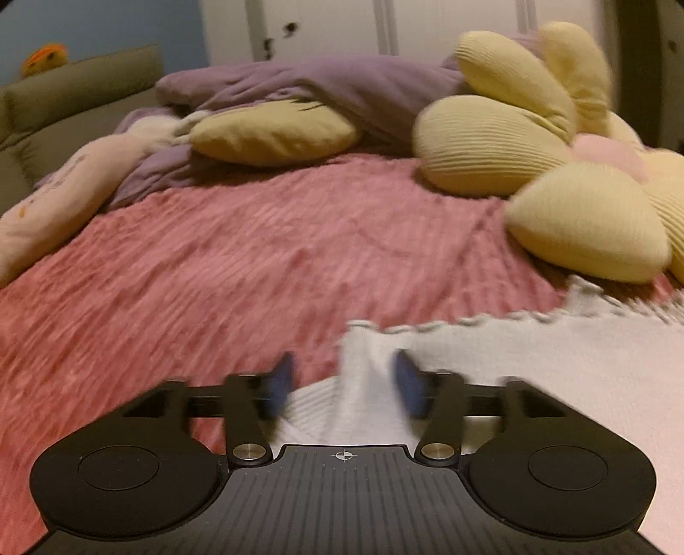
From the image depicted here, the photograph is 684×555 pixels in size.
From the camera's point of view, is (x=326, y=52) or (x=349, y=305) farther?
(x=326, y=52)

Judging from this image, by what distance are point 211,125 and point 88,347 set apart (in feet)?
1.271

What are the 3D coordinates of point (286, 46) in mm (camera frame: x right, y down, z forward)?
(-343, -1429, 1535)

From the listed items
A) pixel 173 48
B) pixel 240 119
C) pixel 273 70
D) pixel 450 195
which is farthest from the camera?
pixel 173 48

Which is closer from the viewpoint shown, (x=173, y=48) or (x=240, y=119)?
(x=240, y=119)

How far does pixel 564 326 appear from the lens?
13.9cm

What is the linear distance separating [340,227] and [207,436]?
211mm

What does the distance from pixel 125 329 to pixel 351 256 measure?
0.620ft

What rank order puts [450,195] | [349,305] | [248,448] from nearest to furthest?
[248,448]
[349,305]
[450,195]

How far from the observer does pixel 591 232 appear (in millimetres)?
163

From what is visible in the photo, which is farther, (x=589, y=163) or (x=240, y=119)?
(x=240, y=119)

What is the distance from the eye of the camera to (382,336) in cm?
15.7

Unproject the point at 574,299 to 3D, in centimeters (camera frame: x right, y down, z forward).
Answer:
(14.1, 1.1, 15.7)

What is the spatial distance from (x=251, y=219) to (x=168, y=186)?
286 millimetres

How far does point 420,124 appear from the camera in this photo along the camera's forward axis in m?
0.340

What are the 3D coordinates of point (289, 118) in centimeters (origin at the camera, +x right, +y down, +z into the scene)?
(-8.0, -24.4, 42.8)

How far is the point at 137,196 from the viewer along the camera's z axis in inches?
18.75

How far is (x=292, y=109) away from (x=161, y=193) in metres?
0.263

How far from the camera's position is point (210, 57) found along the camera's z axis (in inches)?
65.62

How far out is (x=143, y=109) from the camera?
2.390ft

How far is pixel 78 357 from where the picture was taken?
7.29 inches

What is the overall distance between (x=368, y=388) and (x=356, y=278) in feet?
0.351

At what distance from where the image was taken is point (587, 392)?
107 millimetres
